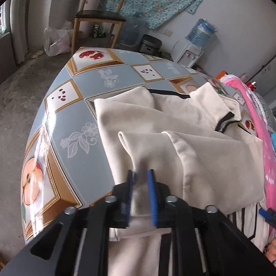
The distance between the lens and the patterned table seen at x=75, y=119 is 170 mm.
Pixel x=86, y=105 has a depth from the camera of 185 mm.
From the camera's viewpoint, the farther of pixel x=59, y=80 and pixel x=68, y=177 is pixel x=59, y=80.
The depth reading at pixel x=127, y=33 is 1120 mm.
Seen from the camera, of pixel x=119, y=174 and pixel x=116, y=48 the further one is pixel x=116, y=48.
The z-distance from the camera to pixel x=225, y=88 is 460 mm.
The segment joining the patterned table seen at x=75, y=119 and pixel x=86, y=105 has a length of 29 mm.
